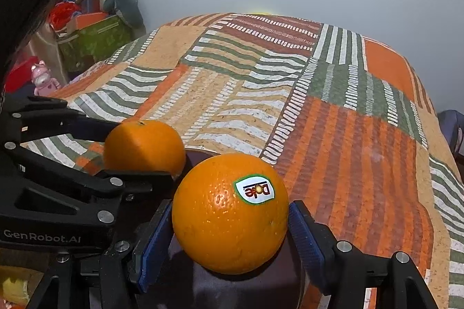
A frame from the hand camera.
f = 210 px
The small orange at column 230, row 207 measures 0.058m across.
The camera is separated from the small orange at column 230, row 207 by 0.091m.
